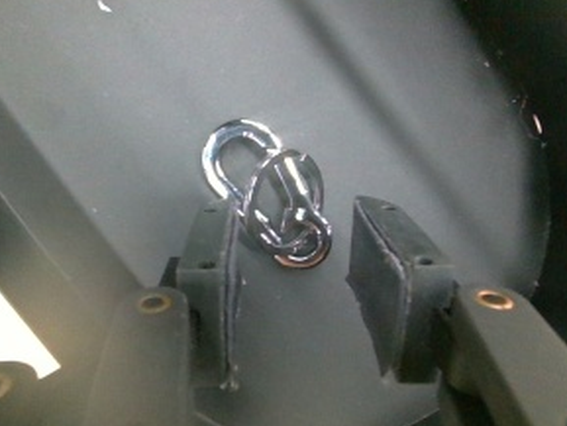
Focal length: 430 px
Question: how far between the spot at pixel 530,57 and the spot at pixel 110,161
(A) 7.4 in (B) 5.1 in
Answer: B

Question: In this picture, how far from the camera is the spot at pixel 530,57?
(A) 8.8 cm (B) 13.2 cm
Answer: B

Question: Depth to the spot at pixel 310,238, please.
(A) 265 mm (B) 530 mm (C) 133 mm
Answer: C

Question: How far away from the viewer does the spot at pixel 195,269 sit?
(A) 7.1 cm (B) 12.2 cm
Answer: A

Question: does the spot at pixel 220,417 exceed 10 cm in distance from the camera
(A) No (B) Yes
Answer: B

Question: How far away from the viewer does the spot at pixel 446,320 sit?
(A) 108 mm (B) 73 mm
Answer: B

